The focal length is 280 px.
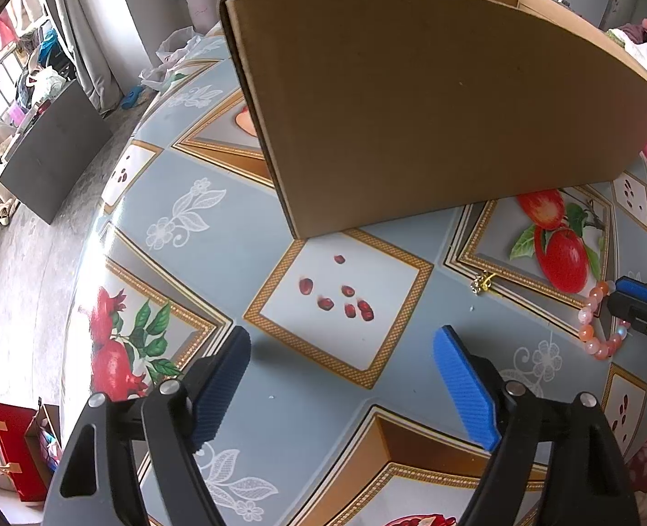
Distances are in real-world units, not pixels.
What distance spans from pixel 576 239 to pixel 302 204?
17.4cm

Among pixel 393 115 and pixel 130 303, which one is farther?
pixel 130 303

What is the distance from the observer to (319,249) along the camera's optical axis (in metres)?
0.138

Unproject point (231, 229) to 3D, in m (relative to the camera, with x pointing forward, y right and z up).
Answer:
(0.148, -0.051, 0.018)

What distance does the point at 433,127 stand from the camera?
0.082 meters

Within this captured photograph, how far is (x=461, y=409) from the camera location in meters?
0.077

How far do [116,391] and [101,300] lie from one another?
5.9cm

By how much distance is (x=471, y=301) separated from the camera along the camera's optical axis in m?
0.121

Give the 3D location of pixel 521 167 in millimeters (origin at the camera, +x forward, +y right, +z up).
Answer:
(112, 101, 49)

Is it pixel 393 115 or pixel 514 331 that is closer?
pixel 393 115

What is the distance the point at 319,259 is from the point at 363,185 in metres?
0.044

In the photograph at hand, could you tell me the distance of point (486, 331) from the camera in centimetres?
11.4

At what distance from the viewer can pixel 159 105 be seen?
21.7cm

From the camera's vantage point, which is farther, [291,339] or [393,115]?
[291,339]

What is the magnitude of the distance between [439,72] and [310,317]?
0.108 metres

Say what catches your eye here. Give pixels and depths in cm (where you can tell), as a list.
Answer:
- fruit-patterned cloth (192, 273): 13.9 cm
- red bag (12, 451)

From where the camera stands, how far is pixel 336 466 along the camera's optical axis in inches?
3.83

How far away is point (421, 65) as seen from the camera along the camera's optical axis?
59 millimetres
